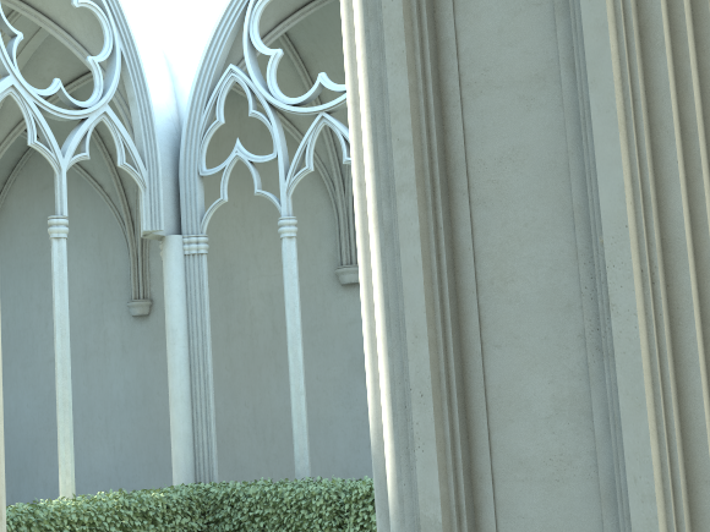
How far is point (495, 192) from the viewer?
2.17m

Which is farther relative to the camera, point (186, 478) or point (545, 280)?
point (186, 478)

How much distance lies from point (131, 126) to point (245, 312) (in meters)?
5.56

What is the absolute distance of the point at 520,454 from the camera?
2091mm

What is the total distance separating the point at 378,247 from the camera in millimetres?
2425

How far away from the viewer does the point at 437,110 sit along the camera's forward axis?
2226 mm

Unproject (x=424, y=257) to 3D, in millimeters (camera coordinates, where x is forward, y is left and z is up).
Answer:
(2156, -136, 17)

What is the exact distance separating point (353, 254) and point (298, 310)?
4.52m

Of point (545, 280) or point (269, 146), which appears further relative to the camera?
point (269, 146)

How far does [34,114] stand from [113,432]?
370 inches

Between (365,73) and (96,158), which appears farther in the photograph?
(96,158)

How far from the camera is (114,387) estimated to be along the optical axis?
20108mm

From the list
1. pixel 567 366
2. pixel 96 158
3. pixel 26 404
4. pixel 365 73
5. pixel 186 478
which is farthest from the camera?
pixel 26 404

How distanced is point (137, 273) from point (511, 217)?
59.8 feet

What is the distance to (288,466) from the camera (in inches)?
704

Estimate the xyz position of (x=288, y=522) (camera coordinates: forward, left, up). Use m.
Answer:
(11.48, 0.71, -2.74)

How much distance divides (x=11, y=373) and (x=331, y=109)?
11.7 metres

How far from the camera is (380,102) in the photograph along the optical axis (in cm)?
233

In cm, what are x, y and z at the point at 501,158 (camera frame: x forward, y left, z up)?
(217, -29, 21)

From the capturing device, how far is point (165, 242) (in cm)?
1378

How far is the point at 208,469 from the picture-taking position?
13.5 metres

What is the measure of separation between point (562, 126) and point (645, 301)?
15.3 inches

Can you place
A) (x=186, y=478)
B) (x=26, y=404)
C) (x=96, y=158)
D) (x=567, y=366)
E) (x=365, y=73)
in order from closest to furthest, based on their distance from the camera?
(x=567, y=366) → (x=365, y=73) → (x=186, y=478) → (x=96, y=158) → (x=26, y=404)
